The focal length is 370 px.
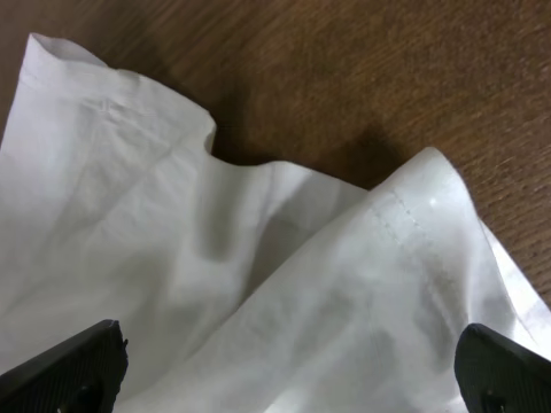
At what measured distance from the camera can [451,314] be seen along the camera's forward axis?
0.105 meters

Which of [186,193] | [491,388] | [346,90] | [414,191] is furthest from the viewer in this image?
[186,193]

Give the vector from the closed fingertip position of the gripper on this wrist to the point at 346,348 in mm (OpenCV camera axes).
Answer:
(19, 11, 24)

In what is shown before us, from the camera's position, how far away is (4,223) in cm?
19.4

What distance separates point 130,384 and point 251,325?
2.84 inches

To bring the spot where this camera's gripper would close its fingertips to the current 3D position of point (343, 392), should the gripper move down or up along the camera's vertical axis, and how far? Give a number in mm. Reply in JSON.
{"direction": "down", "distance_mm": 27}

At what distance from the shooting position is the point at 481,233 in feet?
0.327

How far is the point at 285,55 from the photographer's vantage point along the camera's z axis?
130 mm

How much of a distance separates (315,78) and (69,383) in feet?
0.355

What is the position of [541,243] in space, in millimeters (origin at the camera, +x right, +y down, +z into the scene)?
(75, 10, 101)

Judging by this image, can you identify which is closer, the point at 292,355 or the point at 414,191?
the point at 414,191

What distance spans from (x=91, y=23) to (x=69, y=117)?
0.145 feet

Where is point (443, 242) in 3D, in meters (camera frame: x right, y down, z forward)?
(0.047, 0.010, 0.102)

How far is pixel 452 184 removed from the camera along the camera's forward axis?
9.8 centimetres

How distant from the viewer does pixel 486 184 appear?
0.106 meters

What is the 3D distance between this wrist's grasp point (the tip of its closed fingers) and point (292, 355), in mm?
34

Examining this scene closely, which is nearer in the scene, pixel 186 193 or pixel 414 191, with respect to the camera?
pixel 414 191

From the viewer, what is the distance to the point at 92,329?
8.7 centimetres

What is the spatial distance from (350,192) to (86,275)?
0.126 meters

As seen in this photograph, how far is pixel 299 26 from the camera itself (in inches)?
5.03

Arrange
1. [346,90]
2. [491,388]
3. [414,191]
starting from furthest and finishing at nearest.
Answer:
1. [346,90]
2. [414,191]
3. [491,388]

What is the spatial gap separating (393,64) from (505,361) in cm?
8.8

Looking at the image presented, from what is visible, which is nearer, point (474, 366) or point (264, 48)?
point (474, 366)

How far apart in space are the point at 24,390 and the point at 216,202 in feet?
0.280

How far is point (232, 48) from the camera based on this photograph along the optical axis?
0.139 metres

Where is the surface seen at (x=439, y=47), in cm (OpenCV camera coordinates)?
(5.0, -4.8, 11.0)

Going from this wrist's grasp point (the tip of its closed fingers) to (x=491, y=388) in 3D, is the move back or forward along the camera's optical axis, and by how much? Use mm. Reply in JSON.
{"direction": "back", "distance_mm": 17}
